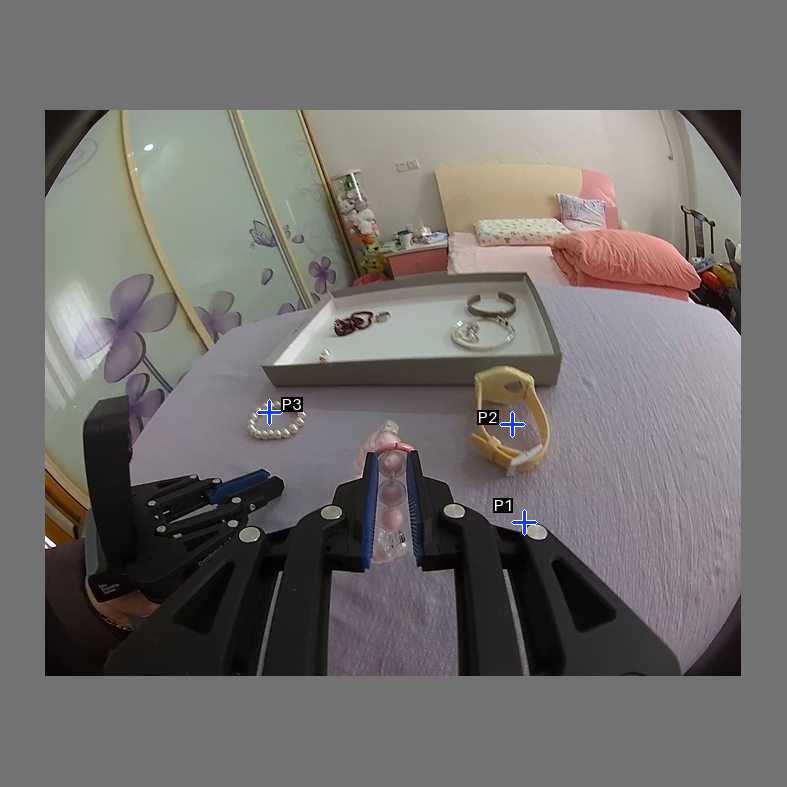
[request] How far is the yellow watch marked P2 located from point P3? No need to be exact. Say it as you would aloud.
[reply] Twenty-six centimetres
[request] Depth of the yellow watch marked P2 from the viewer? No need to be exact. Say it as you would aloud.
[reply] Twenty centimetres
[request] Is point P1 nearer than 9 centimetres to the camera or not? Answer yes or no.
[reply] No
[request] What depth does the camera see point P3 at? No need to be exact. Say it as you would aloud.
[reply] Twenty-nine centimetres
